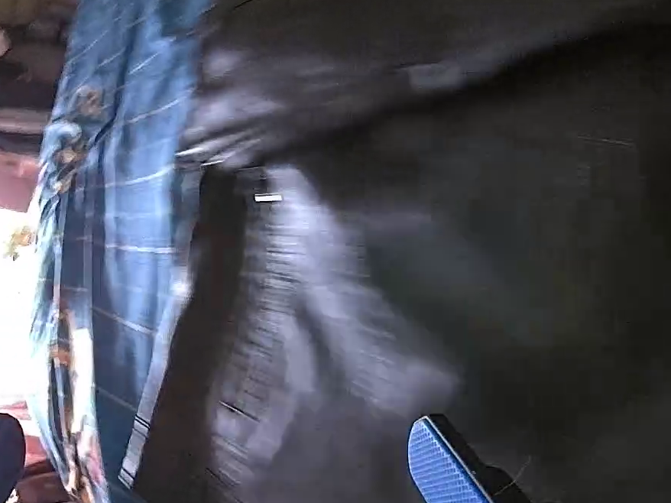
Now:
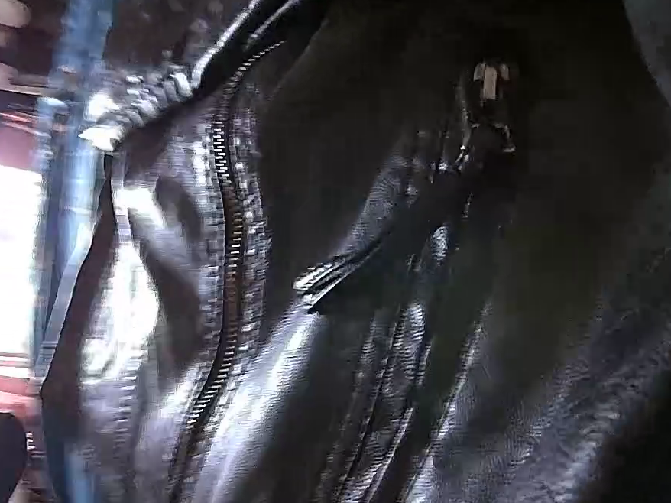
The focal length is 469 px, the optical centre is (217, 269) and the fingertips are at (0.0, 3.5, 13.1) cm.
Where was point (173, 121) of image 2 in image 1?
[386, 128]
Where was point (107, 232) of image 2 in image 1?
[228, 273]
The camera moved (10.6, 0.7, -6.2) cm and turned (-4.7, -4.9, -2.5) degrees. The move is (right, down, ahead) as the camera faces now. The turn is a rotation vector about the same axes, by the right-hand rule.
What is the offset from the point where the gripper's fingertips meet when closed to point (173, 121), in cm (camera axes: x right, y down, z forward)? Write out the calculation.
In image 1: (386, 128)
Lens distortion: noticeable, but triangulation still works here
With the camera's turn undone = (386, 128) rotated by (4.7, 4.9, 2.5) degrees = (446, 88)
Parallax in x = 446 − 173 = 273 px
Pixels from centre = 446 − 217 = 229 px
Depth = (focal length × move right − pixels from centre × move ahead) / parallax = (469 × 10.6 − 229 × (-6.2)) / 273 = (4971.4 − (-1419.8)) / 273 = 6391.2 / 273 = 23.4 cm
Right of the camera ≈ -2.3 cm
Down from the camera ≈ -7.7 cm
From the fingertips = (right, down, depth) − fingertips = (-2.3, -7.7, 23.4) − (0.0, 3.5, 13.1) = (-2.3, -11.2, 10.3) cm
If I closed now, would that point be between the fingertips? no
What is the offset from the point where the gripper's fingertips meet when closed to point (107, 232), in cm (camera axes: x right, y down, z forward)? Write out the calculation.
In image 1: (228, 273)
Lens distortion: small
With the camera's turn undone = (228, 273) rotated by (4.7, 4.9, 2.5) degrees = (269, 236)
Parallax in x = 269 − 107 = 162 px
Pixels from centre = 269 − 217 = 52 px
Depth = (focal length × move right − pixels from centre × move ahead) / parallax = (469 × 10.6 − 52 × (-6.2)) / 162 = (4971.4 − (-322.4)) / 162 = 5293.8 / 162 = 32.7 cm
Right of the camera ≈ -7.9 cm
Down from the camera ≈ -2.7 cm
From the fingertips = (right, down, depth) − fingertips = (-7.9, -2.7, 32.7) − (0.0, 3.5, 13.1) = (-7.9, -6.2, 19.6) cm
If I closed now, would that point be between the fingertips? no
